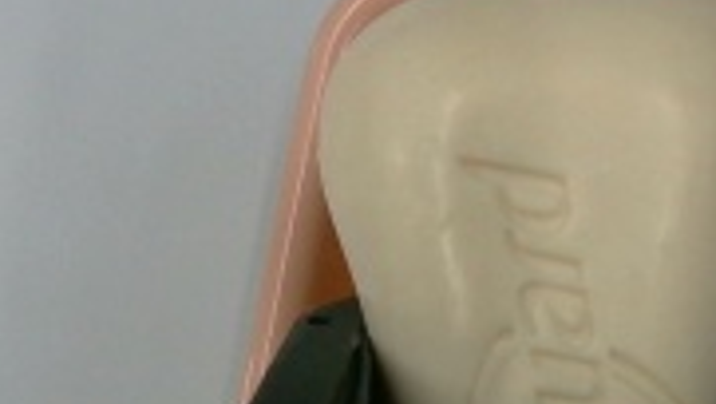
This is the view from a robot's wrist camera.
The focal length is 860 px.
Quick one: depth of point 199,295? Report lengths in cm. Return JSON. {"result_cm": 17.6}
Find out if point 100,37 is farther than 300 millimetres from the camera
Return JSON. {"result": false}
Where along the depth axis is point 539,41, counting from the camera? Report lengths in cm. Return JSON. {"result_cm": 8.4}
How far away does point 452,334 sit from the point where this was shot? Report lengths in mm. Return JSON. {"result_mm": 81}
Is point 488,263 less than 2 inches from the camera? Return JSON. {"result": false}
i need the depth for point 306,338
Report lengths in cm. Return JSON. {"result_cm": 9.3}
